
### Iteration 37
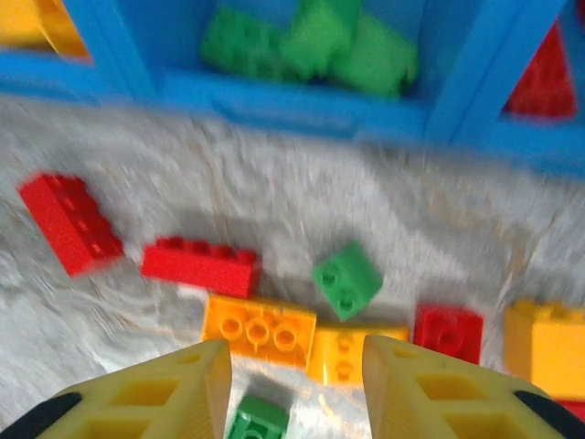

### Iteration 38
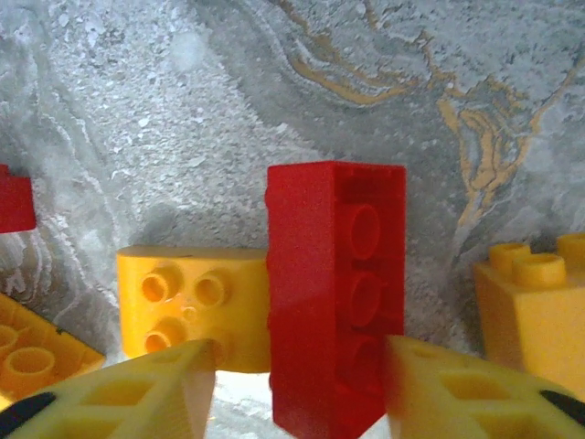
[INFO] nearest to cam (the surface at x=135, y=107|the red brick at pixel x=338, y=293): red brick at pixel x=338, y=293
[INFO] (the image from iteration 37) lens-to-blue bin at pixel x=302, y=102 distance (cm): 16.7
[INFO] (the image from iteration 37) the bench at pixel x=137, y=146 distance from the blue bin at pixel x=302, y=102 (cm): 12.7
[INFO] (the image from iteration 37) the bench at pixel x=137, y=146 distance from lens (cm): 23.5
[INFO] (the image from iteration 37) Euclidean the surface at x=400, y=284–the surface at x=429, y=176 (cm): 6.8
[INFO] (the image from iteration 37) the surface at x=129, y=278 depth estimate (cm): 23.6
